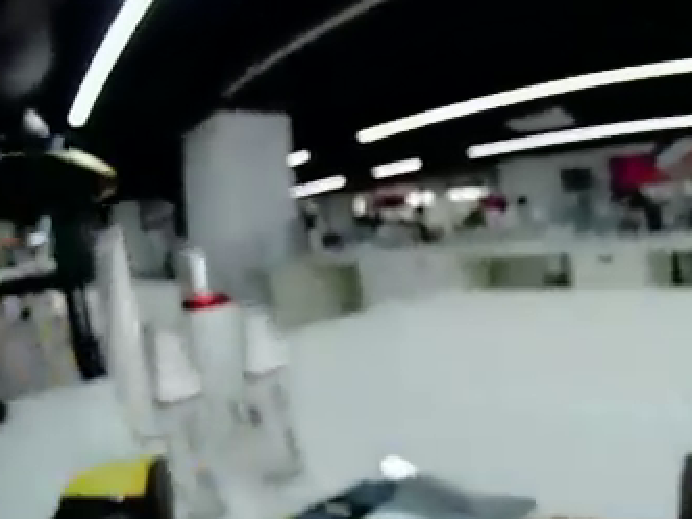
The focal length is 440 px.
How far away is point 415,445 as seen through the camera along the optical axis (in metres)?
0.315

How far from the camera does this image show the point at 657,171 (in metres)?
3.675

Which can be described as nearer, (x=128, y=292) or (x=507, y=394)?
(x=128, y=292)

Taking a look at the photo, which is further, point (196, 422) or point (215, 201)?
point (215, 201)

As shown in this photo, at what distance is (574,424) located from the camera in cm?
29.0

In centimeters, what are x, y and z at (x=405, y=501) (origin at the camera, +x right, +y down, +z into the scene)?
(3.0, 14.3, 23.3)

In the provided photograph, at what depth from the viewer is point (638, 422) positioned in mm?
263

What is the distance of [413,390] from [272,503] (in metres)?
0.218

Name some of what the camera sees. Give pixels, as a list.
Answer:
- bottles (211, 399)

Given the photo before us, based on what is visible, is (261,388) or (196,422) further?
(261,388)

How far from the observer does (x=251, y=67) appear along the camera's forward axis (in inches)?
155.23

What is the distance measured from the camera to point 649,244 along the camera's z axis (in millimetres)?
1802

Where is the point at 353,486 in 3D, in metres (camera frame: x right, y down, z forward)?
(0.000, 0.147, 0.263)

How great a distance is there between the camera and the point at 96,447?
358mm

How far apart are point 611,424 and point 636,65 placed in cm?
459.2

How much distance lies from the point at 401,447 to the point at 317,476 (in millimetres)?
69

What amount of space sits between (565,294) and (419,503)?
0.724m

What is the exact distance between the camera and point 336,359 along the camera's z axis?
60.5 centimetres
